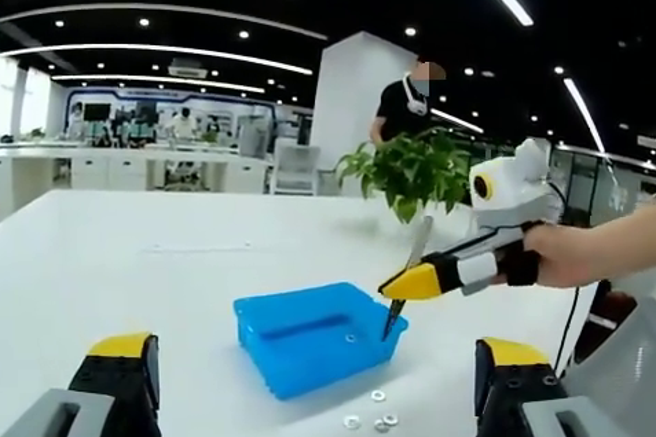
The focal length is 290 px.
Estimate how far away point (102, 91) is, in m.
4.383
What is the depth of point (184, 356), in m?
0.258
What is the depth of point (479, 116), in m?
4.618
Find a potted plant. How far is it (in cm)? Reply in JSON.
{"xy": [421, 171], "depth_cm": 73.5}
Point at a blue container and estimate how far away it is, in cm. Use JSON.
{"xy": [308, 340], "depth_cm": 32.7}
